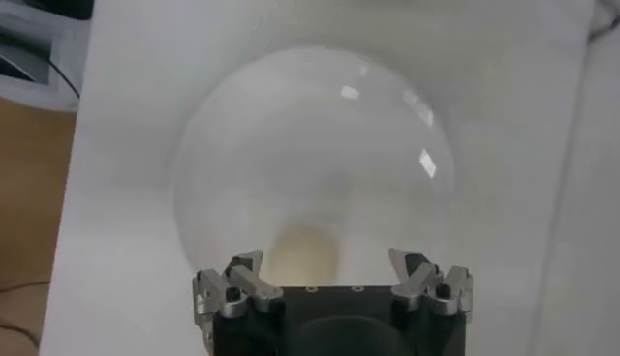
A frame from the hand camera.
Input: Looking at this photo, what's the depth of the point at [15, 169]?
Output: I'd estimate 96.5 cm.
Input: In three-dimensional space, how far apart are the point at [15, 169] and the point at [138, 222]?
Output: My estimate is 96.2 cm.
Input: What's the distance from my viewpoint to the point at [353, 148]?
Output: That's 36.7 cm.
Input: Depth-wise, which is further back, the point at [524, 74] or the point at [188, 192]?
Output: It would be the point at [524, 74].
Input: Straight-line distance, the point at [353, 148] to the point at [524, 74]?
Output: Straight line: 24.9 cm.
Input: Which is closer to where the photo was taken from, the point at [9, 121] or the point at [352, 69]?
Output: The point at [352, 69], it seems.
